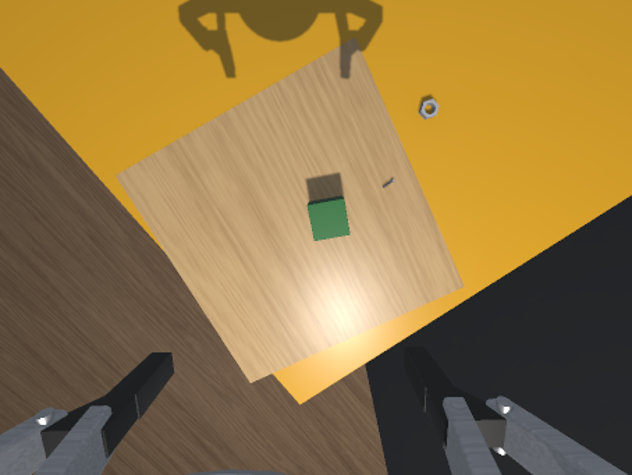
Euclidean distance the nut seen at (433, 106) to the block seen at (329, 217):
7.3 inches.
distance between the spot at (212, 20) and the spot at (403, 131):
10.3 inches.
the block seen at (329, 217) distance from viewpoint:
12.8 inches.
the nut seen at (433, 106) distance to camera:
13.0 inches.
